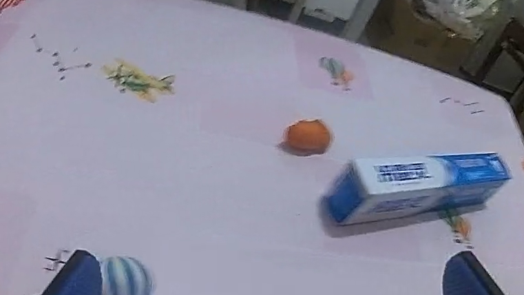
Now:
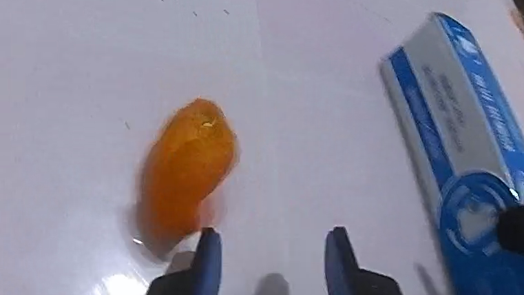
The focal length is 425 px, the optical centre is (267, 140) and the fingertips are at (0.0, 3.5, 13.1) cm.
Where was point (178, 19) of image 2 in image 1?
[278, 220]
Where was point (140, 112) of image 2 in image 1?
[263, 281]
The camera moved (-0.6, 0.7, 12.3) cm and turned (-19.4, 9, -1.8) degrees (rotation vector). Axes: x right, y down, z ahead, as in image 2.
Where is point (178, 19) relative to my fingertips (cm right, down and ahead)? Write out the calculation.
In image 1: (278, 220)
Lens distortion: too large to triangulate
Depth by eye: about 17.8 cm
Right of the camera: about -3.9 cm
Down from the camera: about -5.3 cm
Offset = (right, down, depth) - fingertips = (-3.9, -5.3, 17.8) - (0.0, 3.5, 13.1) = (-3.9, -8.8, 4.7) cm
Would closing now pinch that exact spot? no
